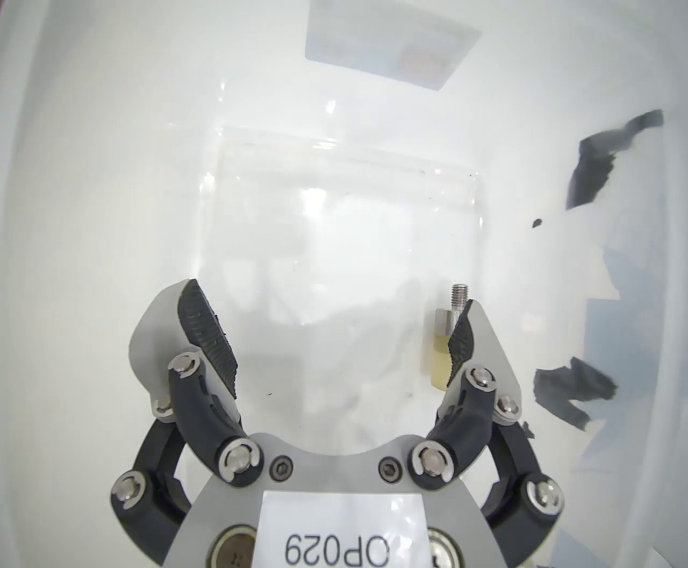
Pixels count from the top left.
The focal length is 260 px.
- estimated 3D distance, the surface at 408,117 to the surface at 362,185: 9.4cm
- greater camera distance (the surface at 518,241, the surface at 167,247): the surface at 518,241
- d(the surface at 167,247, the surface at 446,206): 28.2cm
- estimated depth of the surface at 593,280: 29.4cm
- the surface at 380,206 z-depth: 26.0cm
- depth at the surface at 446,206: 27.3cm
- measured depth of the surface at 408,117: 26.9cm
